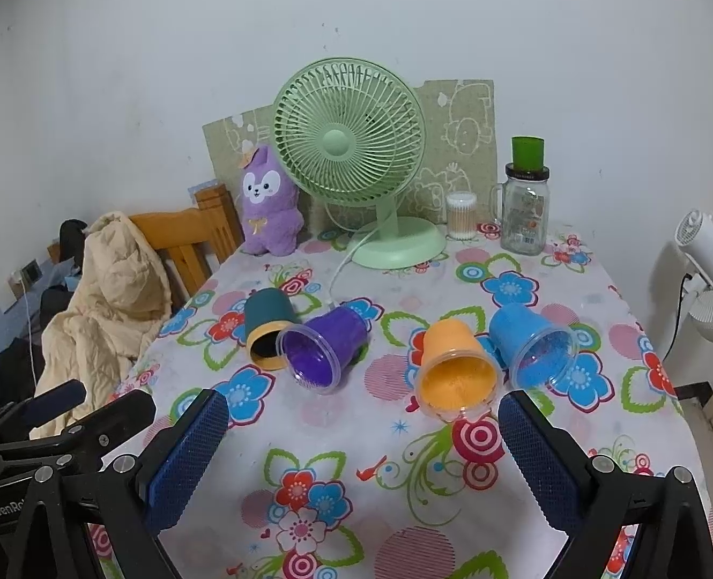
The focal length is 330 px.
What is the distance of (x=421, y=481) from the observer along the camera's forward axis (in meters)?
0.233

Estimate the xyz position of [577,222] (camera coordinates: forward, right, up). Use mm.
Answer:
(572, 463, 144)

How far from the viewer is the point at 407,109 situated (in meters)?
0.358

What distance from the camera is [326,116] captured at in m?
0.379

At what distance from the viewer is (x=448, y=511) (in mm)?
205

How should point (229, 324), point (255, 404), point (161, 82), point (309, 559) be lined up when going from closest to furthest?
1. point (309, 559)
2. point (255, 404)
3. point (229, 324)
4. point (161, 82)

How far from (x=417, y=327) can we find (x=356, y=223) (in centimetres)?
34.9

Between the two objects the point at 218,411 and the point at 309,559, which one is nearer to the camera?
the point at 218,411

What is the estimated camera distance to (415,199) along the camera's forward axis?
2.071 feet

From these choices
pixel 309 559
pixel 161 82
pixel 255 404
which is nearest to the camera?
pixel 309 559

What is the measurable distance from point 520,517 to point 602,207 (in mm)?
631

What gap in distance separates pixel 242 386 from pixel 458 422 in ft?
0.795

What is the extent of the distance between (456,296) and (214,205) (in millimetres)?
539

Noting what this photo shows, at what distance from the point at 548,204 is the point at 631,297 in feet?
1.482

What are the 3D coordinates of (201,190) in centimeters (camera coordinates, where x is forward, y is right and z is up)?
(66.1, -34.8, 22.5)

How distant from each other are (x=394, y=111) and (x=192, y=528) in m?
0.494

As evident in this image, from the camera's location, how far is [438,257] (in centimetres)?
52.8

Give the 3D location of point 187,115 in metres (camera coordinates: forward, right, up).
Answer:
(0.604, -0.383, 0.397)

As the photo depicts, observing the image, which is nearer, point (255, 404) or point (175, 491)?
point (175, 491)

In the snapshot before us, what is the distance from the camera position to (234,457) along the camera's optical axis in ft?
0.908

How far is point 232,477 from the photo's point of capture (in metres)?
0.256

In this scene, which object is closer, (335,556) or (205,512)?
(335,556)

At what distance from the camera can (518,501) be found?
0.644 ft
